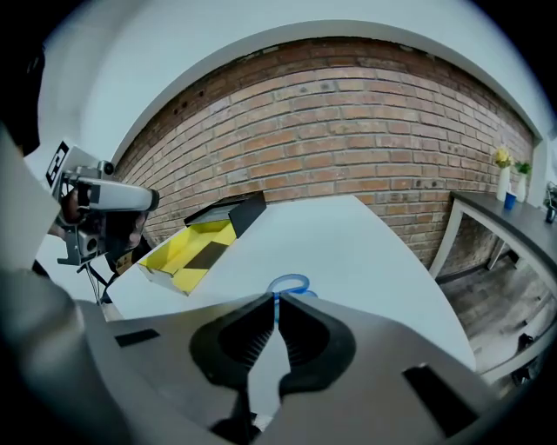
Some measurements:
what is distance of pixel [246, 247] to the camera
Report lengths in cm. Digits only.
30.6

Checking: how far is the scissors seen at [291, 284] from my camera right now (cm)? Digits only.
18.7

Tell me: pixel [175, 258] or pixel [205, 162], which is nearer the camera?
pixel [175, 258]

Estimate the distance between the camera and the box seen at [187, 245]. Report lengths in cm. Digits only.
37.1

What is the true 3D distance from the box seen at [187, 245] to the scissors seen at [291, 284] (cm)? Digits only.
36.3

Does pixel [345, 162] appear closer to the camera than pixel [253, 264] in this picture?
No

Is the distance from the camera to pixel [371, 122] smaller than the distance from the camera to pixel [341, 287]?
No

